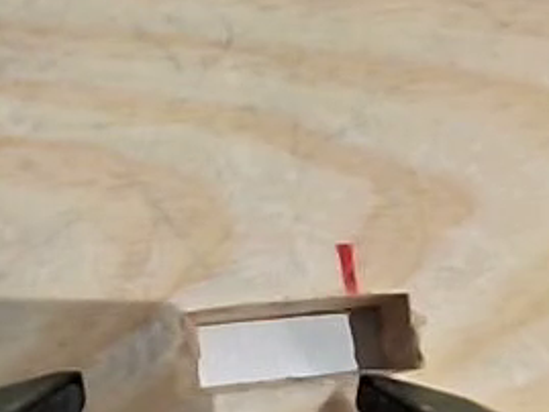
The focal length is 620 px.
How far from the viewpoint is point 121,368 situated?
10.2cm

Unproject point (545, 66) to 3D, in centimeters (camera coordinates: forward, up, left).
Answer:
(14.3, 2.7, -5.5)

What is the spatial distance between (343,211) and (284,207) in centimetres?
1.1

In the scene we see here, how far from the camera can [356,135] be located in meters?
0.129

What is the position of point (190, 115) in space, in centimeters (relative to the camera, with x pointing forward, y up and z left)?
(12.5, 1.7, 1.6)

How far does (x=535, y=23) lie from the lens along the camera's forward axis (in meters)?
0.148

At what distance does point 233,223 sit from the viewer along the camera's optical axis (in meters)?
0.117

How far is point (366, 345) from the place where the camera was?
0.384ft

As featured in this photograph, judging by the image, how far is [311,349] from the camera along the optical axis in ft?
0.375

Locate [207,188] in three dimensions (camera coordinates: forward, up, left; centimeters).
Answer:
(11.9, 0.3, 1.3)

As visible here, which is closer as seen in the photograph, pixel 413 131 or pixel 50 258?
pixel 50 258

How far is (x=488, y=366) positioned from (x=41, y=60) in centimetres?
10.2

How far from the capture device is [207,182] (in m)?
0.120

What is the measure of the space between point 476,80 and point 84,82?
0.256 ft

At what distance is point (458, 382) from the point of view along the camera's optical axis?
0.110 meters

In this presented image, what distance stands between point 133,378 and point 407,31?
9.0 cm

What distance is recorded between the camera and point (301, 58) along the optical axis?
0.135m

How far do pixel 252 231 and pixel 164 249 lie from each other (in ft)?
0.055

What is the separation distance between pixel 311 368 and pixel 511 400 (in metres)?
0.036
